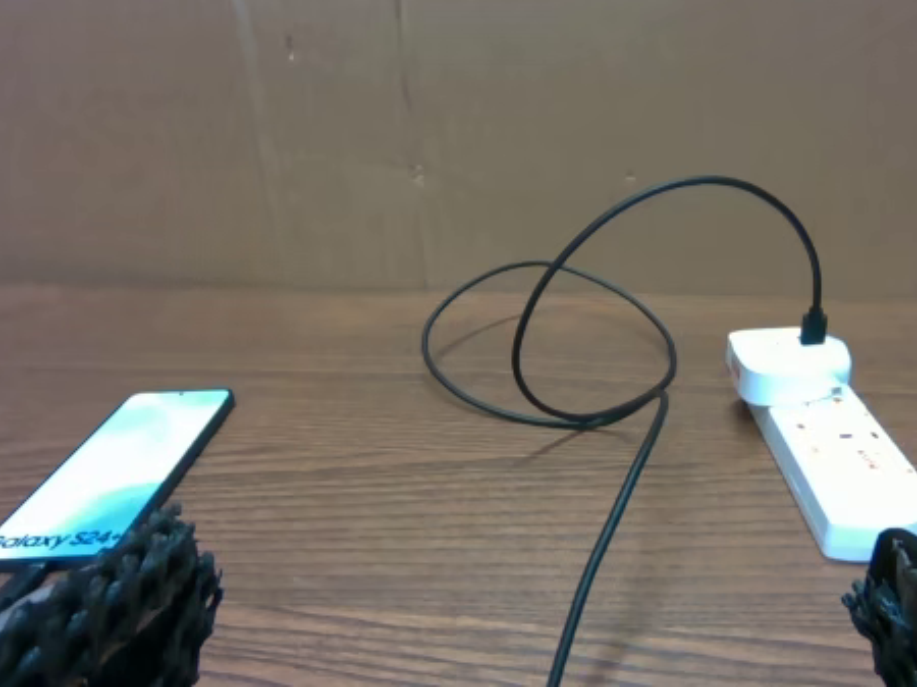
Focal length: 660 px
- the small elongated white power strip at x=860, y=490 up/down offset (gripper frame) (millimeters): down by 150
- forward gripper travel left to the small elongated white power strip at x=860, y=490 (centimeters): 20
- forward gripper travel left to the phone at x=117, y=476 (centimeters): 24
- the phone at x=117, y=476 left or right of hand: left
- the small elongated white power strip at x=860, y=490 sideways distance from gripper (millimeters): right by 159
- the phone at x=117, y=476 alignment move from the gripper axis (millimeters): left by 256, down by 175
